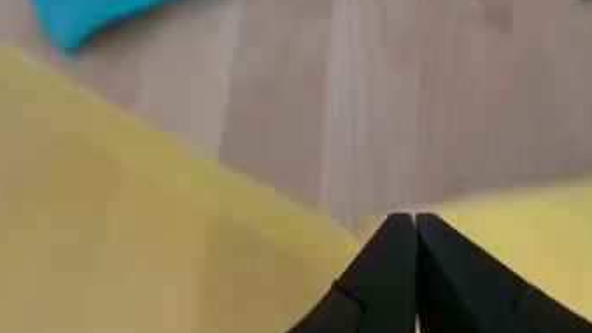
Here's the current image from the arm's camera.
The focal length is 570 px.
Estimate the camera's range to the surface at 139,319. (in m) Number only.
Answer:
0.251
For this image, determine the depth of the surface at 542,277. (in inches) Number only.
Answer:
9.2
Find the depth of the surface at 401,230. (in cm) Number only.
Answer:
9.5
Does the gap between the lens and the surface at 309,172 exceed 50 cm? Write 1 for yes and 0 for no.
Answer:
0
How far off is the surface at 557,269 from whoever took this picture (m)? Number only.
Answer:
0.234
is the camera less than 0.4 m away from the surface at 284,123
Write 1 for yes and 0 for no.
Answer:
1
